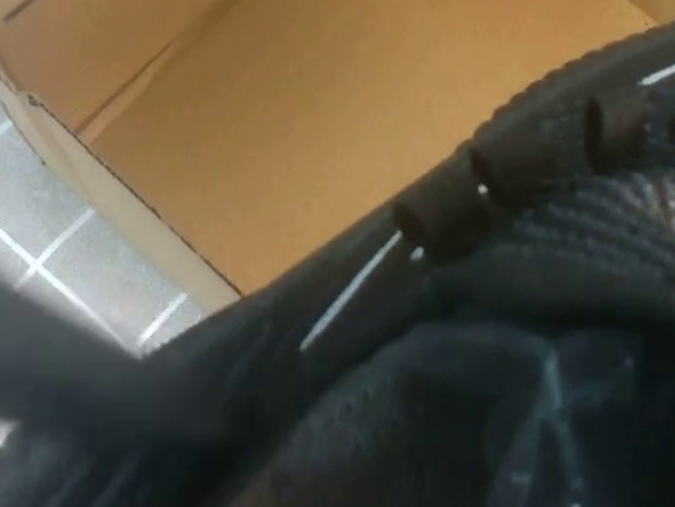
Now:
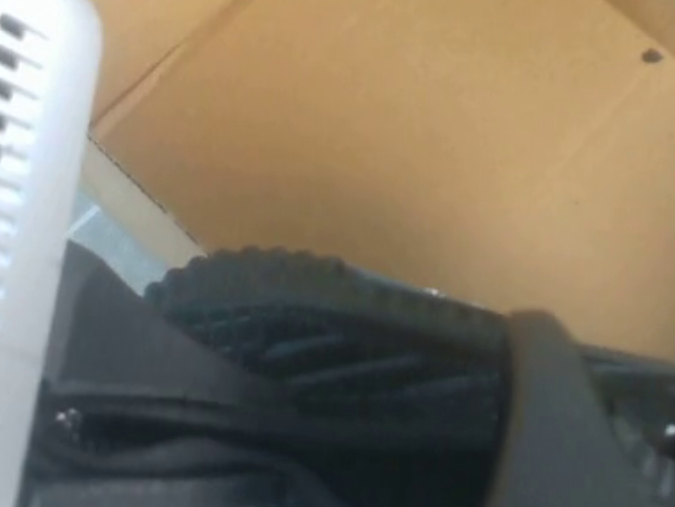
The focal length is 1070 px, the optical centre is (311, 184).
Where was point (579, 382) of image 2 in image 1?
on the gripper
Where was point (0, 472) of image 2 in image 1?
moved
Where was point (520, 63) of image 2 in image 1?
[523, 54]
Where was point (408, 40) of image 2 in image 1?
[407, 32]
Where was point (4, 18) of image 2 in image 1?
moved
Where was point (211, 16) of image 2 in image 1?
[205, 12]
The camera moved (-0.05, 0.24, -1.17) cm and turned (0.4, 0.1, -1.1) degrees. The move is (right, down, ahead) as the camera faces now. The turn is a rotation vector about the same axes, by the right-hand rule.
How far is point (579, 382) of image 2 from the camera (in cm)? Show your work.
Match in image 1: it moves with the camera, so can't triangulate
Depth ~ 9.9 cm
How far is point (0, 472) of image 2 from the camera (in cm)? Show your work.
Match in image 1: it moved, so can't triangulate
Depth ~ 14.1 cm
